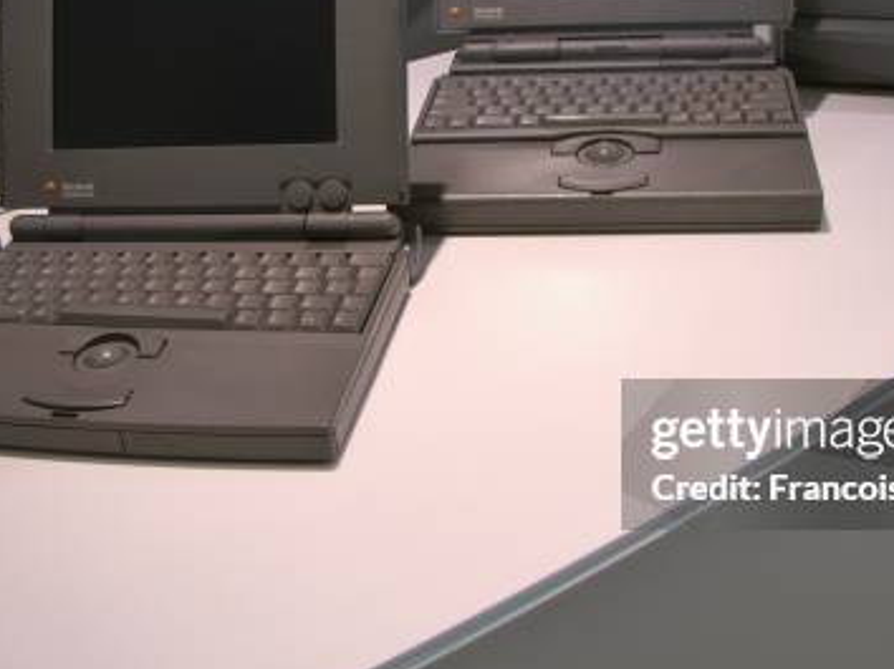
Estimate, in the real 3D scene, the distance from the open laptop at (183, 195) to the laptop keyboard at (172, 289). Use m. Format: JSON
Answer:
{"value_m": 0.086}
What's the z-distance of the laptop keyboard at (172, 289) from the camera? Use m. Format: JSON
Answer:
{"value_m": 0.990}
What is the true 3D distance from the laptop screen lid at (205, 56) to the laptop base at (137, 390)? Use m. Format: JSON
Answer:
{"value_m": 0.240}
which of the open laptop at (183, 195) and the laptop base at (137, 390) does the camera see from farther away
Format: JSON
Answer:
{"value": "open laptop"}
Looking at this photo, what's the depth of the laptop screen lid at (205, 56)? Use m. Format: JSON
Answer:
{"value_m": 1.040}
